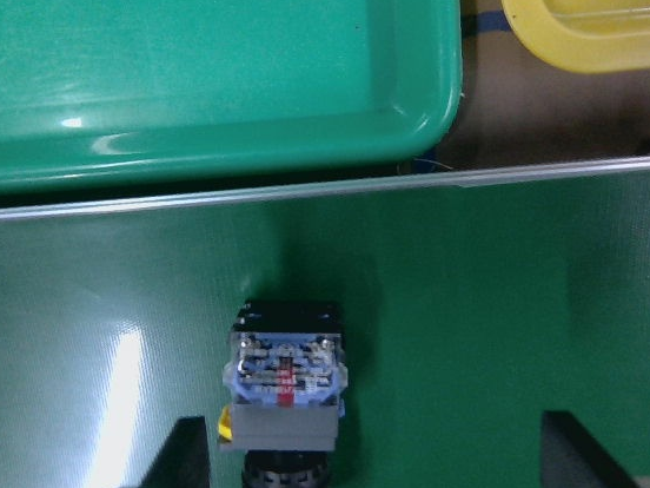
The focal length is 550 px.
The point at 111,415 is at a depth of 19cm.
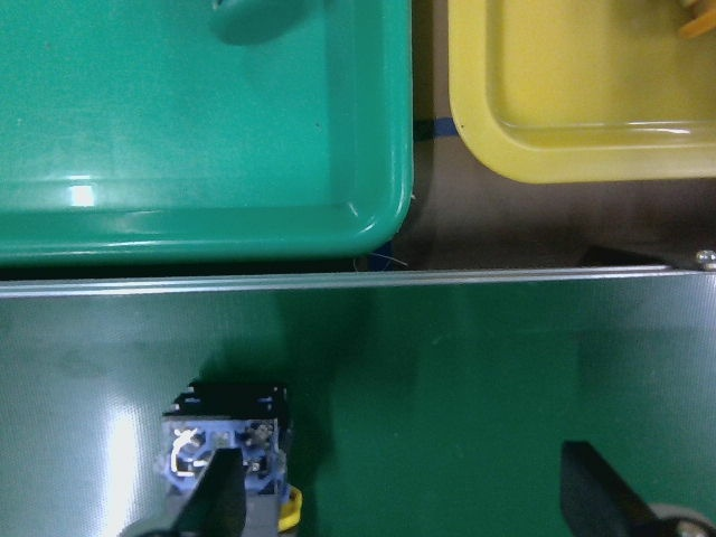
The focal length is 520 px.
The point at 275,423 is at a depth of 16cm.
